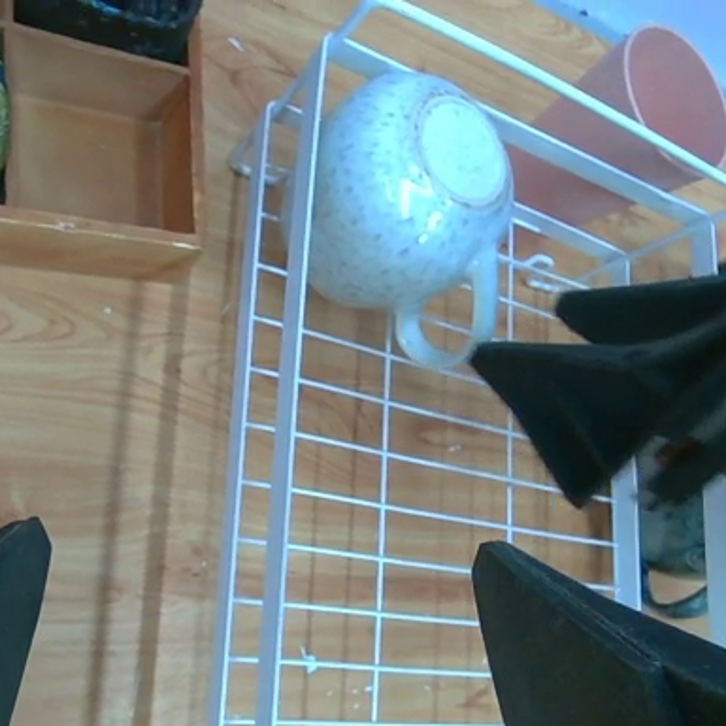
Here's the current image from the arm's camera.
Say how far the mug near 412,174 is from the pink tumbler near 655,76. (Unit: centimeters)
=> 23.1
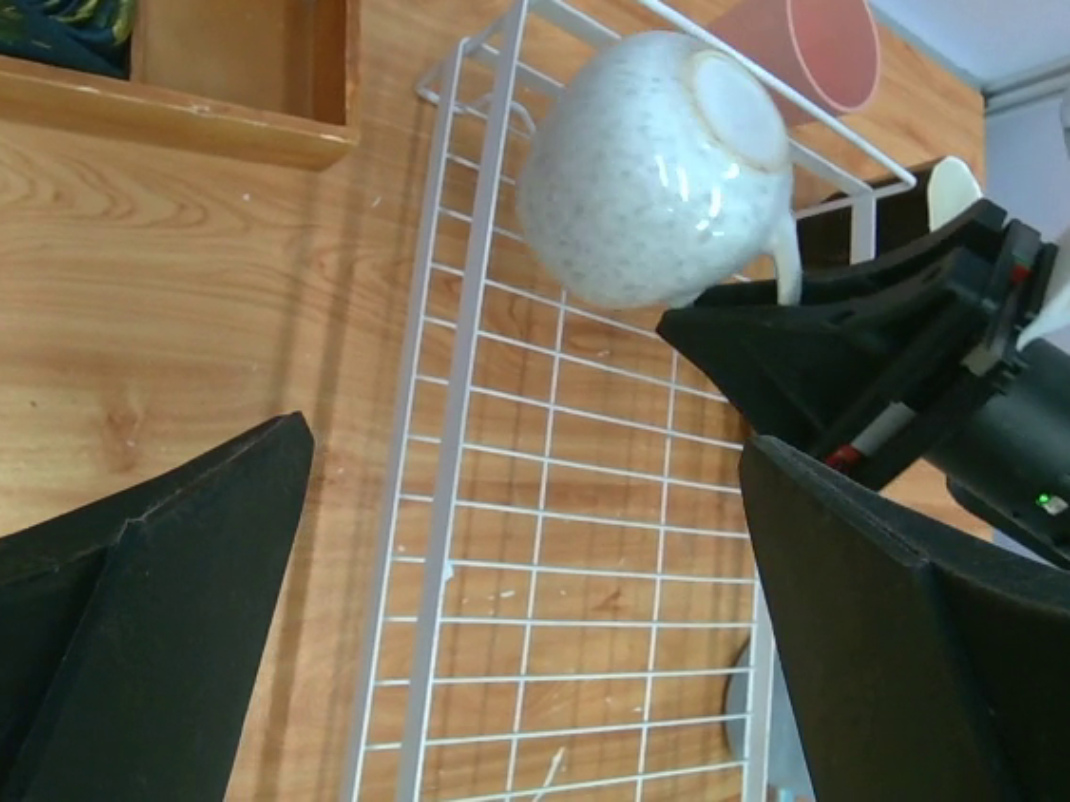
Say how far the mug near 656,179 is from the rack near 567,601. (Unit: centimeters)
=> 27.2
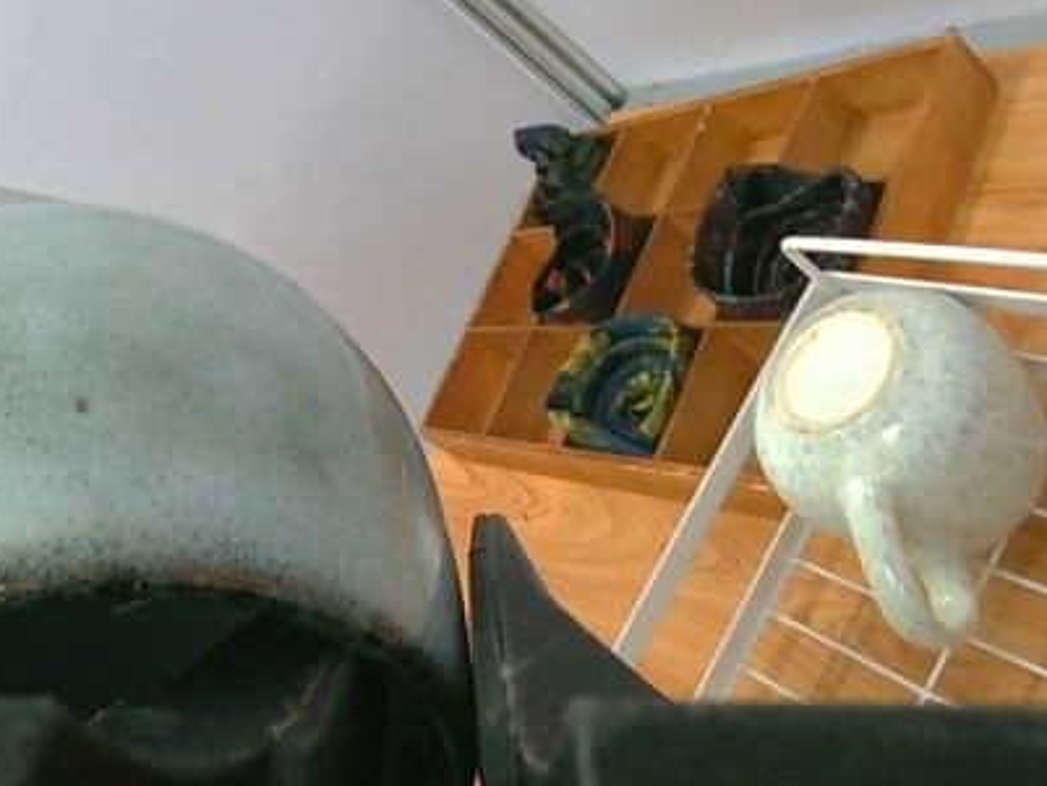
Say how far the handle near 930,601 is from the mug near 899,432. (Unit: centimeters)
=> 6.4
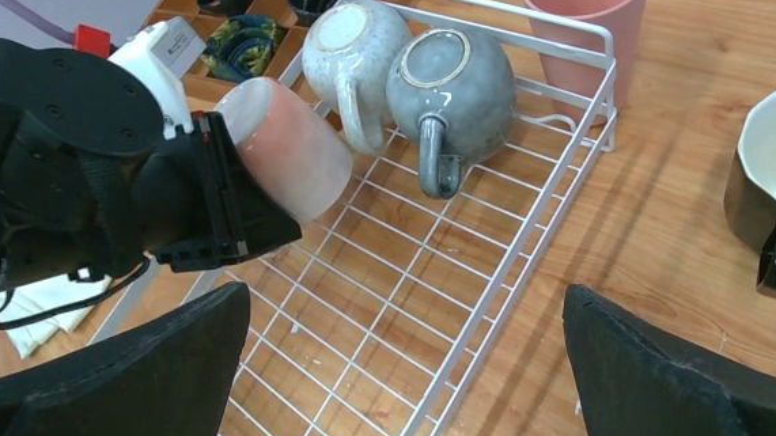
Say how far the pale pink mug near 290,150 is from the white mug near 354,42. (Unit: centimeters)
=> 10.4
